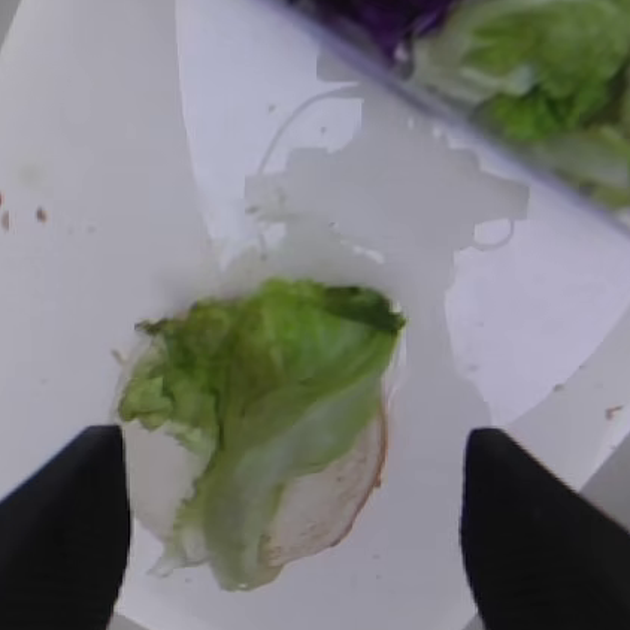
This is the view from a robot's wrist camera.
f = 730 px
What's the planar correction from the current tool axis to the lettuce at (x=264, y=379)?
Go 0.9 cm to the left and 3.4 cm down.
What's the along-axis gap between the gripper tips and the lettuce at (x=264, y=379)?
9.6 cm in the pointing direction.
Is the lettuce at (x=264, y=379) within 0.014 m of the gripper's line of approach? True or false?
False.
